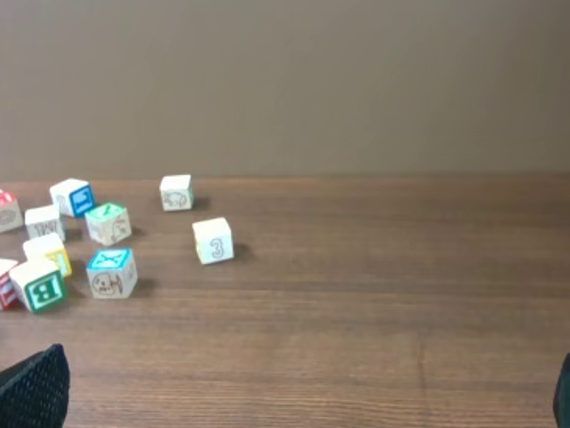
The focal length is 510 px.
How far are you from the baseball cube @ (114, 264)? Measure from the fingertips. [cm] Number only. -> 35.6
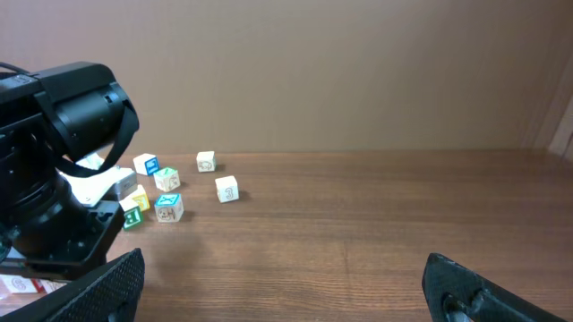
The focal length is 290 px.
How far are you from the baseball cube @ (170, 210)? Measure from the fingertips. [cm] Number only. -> 35.7
